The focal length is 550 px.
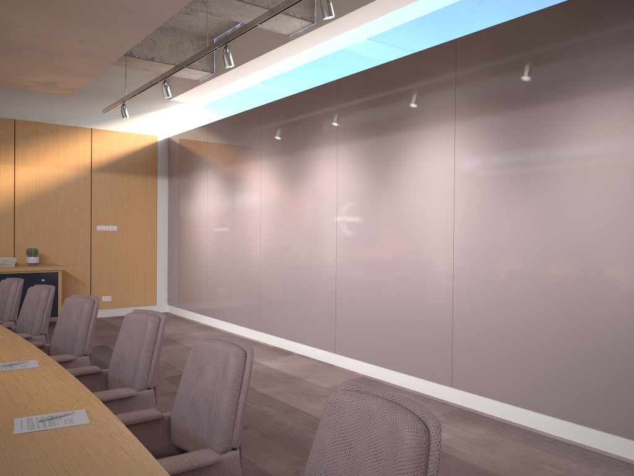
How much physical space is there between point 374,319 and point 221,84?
4892mm

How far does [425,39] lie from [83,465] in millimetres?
4816

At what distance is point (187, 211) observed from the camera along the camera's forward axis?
350 inches

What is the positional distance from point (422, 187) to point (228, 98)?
4.60 m

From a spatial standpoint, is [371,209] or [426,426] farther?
[371,209]

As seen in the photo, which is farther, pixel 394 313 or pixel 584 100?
pixel 394 313

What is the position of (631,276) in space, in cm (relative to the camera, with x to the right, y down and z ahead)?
(199, 24, 347)

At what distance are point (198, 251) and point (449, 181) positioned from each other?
498cm

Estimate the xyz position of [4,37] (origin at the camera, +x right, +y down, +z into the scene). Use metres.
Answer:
(-2.74, -1.76, 4.81)

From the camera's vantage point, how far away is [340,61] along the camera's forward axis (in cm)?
630

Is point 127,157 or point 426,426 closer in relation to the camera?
point 426,426

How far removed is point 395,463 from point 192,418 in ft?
4.01

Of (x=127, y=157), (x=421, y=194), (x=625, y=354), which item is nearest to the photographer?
(x=625, y=354)

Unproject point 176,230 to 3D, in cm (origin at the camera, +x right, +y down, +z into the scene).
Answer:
(-236, -13, 924)

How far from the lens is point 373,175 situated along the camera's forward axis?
5.38m

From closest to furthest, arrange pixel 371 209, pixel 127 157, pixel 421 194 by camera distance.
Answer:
pixel 421 194 → pixel 371 209 → pixel 127 157

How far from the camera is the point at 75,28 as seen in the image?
457cm

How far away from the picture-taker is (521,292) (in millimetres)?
4087

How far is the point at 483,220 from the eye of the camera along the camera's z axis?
4354 millimetres

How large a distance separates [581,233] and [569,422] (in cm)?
130

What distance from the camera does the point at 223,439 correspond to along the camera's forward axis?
207 centimetres

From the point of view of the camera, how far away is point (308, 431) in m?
3.91

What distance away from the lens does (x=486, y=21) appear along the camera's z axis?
4.72 meters
